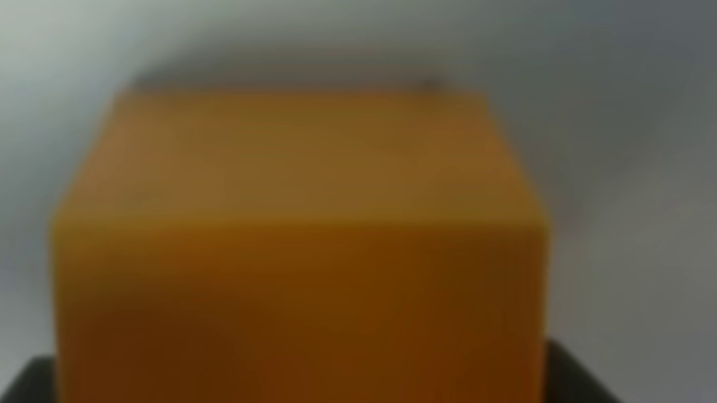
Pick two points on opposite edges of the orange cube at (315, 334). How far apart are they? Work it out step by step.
Real span ≈ 4.3 cm
Opposite edges: (55, 334), (542, 334)
Span in pixels = 542 - 55 = 487 px
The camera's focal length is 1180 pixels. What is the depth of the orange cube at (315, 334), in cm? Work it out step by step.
Distance = focal length · real span / span in pixels = 1180 · 4.3 / 487 = 10.4 cm
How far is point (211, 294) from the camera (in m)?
0.102
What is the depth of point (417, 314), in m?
0.103
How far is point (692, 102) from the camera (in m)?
0.126
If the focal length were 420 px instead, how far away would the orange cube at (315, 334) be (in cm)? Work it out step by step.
Distance = focal length · real span / span in pixels = 420 · 4.3 / 487 = 3.7 cm
